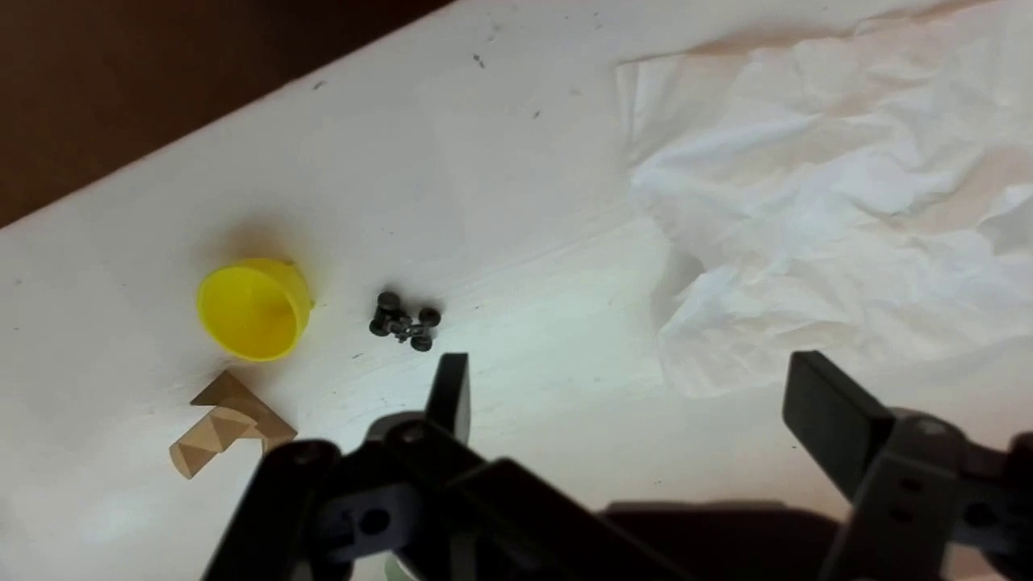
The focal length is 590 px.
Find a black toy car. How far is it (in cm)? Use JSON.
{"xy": [404, 323], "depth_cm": 34.7}
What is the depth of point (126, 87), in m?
1.23
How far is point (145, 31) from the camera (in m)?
1.18
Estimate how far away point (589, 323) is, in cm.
35.1
